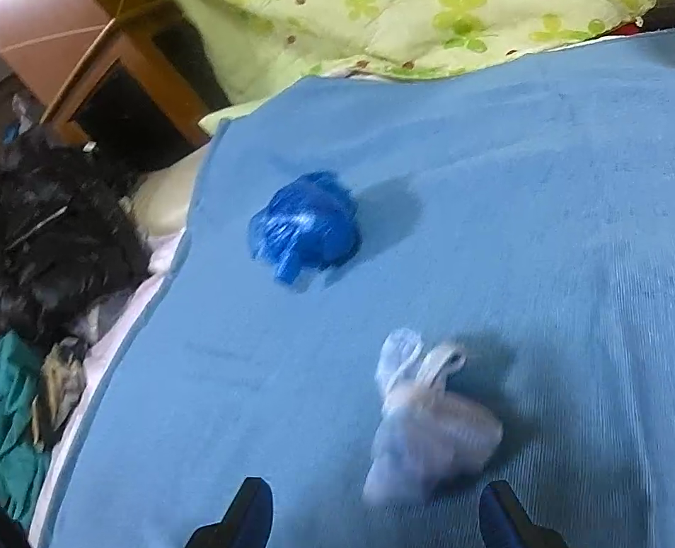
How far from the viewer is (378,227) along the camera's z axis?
1.100 ft

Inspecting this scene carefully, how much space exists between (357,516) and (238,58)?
1.022 meters

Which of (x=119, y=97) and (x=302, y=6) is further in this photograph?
(x=119, y=97)

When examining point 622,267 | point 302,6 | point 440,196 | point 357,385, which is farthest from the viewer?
point 302,6

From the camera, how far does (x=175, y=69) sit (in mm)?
890

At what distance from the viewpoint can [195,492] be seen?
9.55 inches

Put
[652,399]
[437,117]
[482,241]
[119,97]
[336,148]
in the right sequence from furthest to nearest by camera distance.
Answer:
[119,97]
[336,148]
[437,117]
[482,241]
[652,399]

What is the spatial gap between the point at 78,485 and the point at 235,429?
0.244m

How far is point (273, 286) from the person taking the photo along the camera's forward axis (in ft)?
1.214

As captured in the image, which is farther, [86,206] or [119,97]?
[119,97]

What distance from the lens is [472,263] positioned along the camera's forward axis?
24.5cm

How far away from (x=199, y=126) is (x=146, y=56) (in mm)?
223

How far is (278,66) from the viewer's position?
0.915 metres

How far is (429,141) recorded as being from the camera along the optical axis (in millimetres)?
403

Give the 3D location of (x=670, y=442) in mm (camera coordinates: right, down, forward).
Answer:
(120, 54, 113)

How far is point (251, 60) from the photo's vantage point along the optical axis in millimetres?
928

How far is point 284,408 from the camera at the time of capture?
251 millimetres

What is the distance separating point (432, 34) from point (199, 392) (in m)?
0.652

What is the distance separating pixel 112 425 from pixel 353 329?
0.953ft

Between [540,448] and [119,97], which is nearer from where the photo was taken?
[540,448]

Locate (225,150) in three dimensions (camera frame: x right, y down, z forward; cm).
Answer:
(-17.1, -19.4, 63.7)

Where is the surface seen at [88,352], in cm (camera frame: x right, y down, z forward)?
(-40.3, 10.4, 60.9)

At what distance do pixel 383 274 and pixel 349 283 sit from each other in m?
0.027
